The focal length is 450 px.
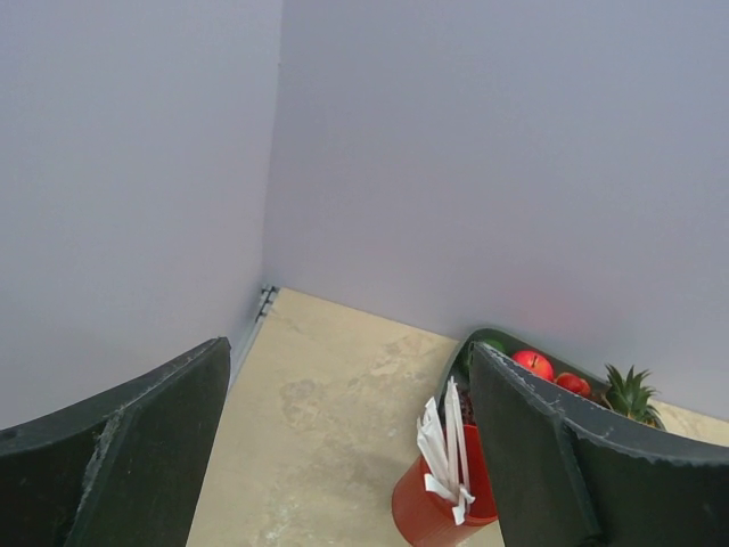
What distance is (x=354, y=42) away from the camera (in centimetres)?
50.3

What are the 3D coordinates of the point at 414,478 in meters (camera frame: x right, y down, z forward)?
(0.049, 0.233, 0.513)

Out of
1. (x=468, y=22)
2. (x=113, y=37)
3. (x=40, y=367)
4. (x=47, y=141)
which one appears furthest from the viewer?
(x=468, y=22)

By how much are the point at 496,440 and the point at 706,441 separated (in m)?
0.887

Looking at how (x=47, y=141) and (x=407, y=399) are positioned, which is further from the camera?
(x=407, y=399)

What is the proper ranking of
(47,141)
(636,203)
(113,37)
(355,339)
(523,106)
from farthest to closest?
(355,339), (636,203), (523,106), (113,37), (47,141)

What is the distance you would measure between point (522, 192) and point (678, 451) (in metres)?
0.563

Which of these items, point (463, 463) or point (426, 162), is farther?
point (426, 162)

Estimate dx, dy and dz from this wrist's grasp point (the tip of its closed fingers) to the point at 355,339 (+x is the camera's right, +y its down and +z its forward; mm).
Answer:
(-19, 81, 608)

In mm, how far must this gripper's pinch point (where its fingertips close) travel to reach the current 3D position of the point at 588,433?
86

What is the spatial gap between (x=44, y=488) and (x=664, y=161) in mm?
629

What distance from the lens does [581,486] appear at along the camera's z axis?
0.232 feet

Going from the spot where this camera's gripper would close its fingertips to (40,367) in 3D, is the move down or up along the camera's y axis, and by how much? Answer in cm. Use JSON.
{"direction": "down", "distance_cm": 3.4}

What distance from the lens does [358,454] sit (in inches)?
24.58

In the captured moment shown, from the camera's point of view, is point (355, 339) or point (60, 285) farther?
point (355, 339)

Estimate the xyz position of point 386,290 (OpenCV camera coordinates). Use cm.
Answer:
(2.5, 2.2, 75.6)

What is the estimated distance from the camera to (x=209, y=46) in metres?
0.366

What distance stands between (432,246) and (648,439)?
24.05 inches

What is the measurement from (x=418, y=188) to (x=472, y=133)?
10.5cm

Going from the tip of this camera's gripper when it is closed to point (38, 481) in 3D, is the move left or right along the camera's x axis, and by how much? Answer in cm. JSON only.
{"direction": "left", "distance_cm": 3.8}

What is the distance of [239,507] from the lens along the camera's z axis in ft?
1.798

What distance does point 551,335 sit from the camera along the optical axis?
74.9 cm

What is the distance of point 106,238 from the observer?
31.0 cm

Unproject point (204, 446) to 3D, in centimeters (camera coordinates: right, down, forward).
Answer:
(-4.7, 4.7, 12.4)

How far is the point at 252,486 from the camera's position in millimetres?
568

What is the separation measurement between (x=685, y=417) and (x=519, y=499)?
89.7 centimetres

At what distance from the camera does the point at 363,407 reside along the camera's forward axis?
0.674 metres
